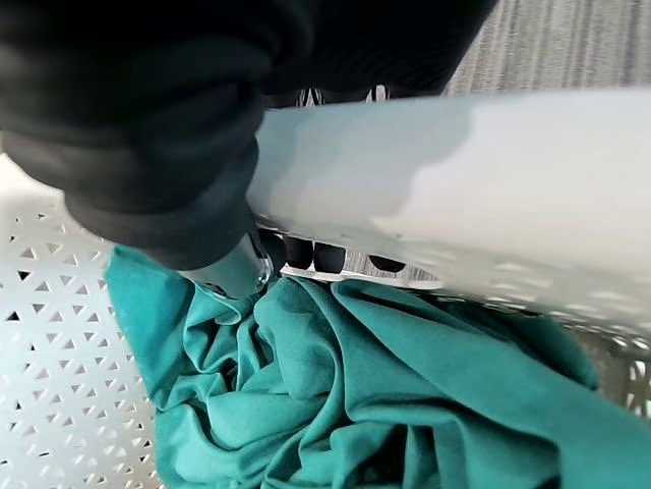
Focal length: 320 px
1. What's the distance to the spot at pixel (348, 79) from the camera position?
That's 0.067 metres.
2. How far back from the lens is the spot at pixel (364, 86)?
Approximately 0.072 metres.
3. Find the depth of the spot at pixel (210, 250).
The camera is 0.085 metres from the spot at pixel (210, 250).
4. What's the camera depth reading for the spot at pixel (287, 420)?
It's 0.120 metres away.
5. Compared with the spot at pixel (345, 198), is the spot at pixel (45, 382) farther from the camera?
Yes
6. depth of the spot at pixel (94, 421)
Maybe 0.172 metres.
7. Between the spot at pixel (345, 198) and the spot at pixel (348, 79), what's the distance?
0.026 metres or so.
